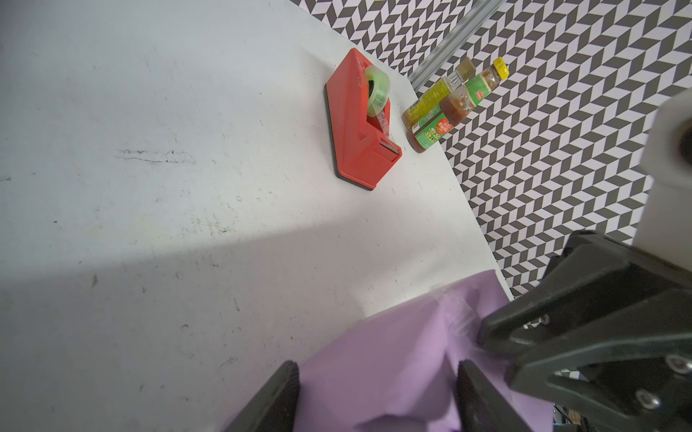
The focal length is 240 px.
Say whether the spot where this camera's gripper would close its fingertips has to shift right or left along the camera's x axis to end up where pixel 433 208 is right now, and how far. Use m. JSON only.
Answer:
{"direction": "right", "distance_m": 0.131}

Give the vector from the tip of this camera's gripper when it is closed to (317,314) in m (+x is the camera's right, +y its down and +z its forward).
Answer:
(-0.043, 0.019, 0.118)

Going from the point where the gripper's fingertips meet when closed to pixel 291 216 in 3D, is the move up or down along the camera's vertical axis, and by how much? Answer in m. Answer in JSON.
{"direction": "up", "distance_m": 0.063}

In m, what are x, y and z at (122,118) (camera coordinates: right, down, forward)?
(-0.170, -0.072, 0.167)

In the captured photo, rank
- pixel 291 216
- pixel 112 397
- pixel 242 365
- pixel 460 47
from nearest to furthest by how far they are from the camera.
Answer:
pixel 112 397
pixel 242 365
pixel 291 216
pixel 460 47

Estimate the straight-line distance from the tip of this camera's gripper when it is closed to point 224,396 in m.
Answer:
0.110

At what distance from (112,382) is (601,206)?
0.780 metres

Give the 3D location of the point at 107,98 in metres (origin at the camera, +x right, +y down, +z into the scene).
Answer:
(-0.178, -0.084, 0.166)

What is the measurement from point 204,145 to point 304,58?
250mm

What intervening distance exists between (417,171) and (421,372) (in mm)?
456

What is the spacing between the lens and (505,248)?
673mm

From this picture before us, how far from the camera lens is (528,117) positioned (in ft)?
1.962

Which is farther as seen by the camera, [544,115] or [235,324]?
[544,115]

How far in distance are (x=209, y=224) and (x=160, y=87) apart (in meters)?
0.116

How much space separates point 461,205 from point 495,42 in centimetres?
40.0

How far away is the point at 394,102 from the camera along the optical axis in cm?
54.8

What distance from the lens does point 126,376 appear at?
4.82 inches

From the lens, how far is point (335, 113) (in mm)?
314

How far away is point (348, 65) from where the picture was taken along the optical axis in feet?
1.004

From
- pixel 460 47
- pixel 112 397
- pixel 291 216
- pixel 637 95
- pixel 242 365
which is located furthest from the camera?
pixel 460 47

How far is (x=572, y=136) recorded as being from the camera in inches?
21.72

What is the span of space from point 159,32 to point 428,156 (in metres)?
0.491

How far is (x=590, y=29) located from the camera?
20.00 inches

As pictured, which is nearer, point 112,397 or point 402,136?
point 112,397

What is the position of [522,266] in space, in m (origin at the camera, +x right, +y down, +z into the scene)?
(0.415, 0.089, 0.655)

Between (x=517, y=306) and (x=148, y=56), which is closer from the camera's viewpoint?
(x=517, y=306)

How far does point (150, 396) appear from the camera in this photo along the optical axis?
0.125 meters
